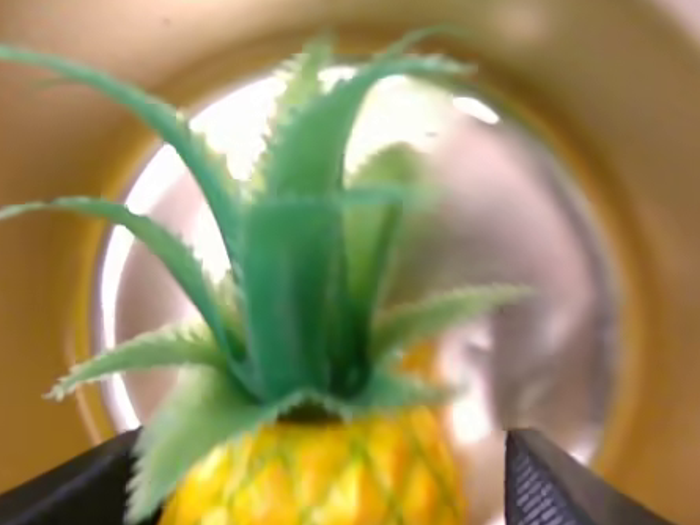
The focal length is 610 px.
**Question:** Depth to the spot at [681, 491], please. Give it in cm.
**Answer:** about 13.7 centimeters

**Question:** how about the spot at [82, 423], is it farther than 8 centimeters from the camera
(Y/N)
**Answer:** Y

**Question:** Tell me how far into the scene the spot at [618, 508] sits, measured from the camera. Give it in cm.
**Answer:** about 7.9 centimeters

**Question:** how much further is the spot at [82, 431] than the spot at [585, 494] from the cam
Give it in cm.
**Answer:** about 9.4 centimeters

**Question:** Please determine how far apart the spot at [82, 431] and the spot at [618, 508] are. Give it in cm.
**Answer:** about 15.0 centimeters

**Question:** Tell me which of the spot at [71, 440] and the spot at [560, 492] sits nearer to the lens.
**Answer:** the spot at [560, 492]

